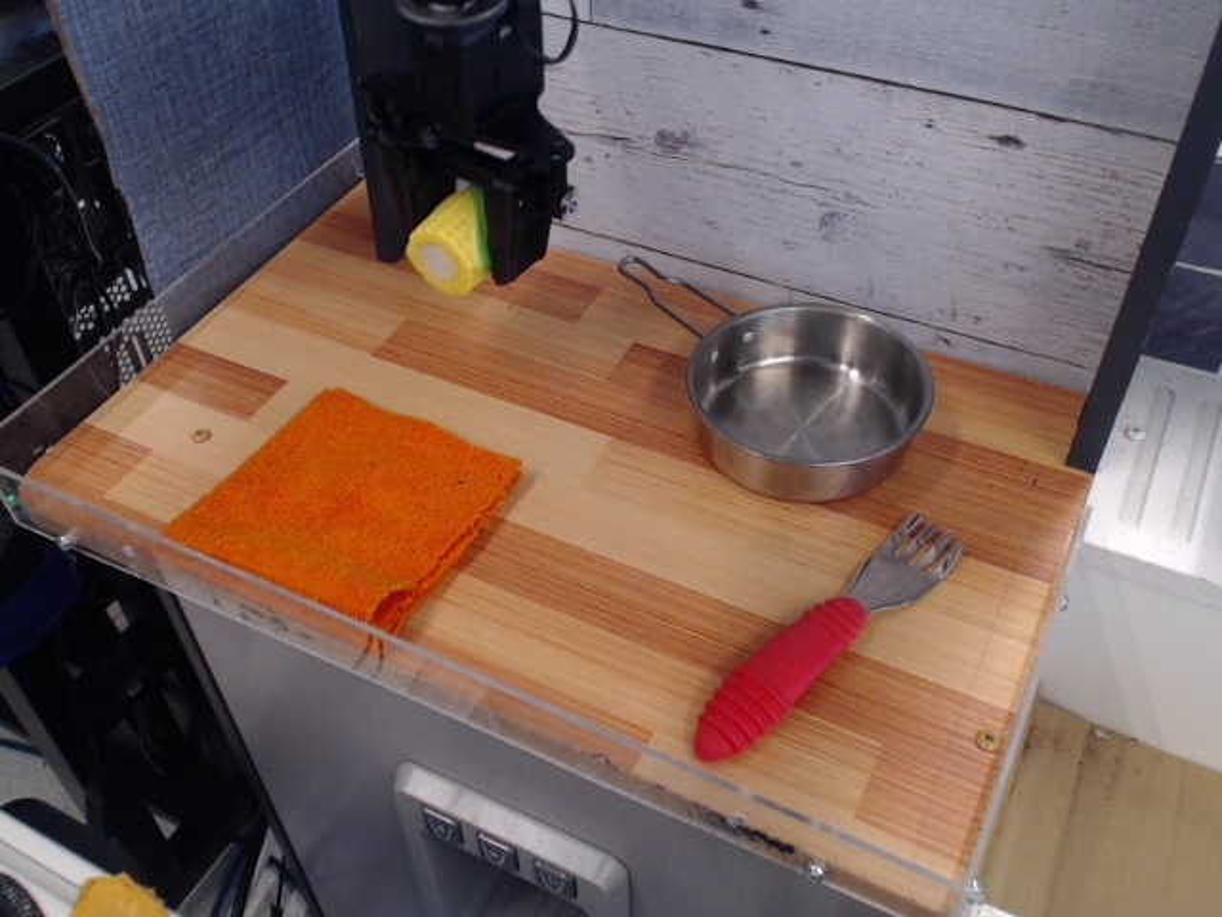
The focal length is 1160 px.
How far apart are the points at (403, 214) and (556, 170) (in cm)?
8.7
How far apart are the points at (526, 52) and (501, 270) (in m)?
0.08
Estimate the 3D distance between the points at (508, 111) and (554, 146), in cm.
3.0
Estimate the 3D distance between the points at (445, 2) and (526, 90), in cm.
5.5
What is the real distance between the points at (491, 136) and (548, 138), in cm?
2.1
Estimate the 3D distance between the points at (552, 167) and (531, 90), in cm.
4.3
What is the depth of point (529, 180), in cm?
44.3
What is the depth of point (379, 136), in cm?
46.5
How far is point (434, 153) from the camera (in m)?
0.47
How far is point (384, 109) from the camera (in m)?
0.47
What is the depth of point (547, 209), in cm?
44.5
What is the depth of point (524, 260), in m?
0.48
